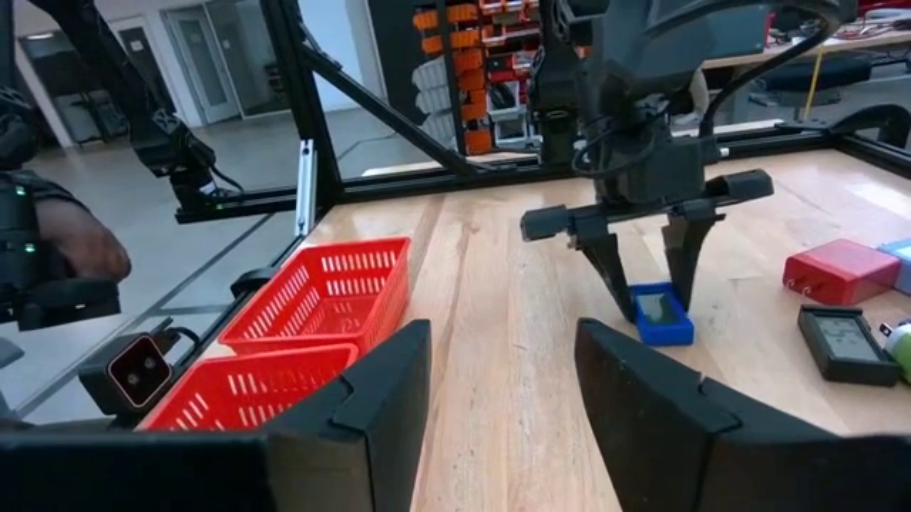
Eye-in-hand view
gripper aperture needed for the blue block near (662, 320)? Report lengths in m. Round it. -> About 0.04 m.
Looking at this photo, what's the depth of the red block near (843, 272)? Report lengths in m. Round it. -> About 0.33 m.
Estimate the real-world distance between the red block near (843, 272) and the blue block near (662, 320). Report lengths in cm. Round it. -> About 13 cm.
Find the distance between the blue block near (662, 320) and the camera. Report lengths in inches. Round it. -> About 13 in.
